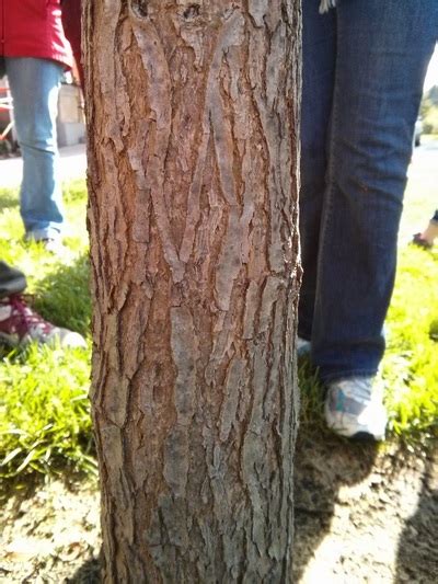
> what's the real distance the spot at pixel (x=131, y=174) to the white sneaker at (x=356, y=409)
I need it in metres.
The vector from the spot at pixel (x=131, y=174) to the white sneaker at (x=356, y=409) has a length of 0.651m.
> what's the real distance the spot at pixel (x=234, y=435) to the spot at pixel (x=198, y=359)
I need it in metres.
The vector from the spot at pixel (x=234, y=435) to the spot at pixel (x=198, y=359) has a length of 0.113m.
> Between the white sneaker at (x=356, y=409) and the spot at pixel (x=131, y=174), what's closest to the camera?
Of the white sneaker at (x=356, y=409) and the spot at pixel (x=131, y=174), the shallower in depth is the spot at pixel (x=131, y=174).
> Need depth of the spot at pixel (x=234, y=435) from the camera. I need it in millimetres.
The estimated depth of the spot at pixel (x=234, y=435) from the camera is 1104mm.
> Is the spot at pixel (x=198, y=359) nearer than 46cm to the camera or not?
no
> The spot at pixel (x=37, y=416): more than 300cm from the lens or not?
no
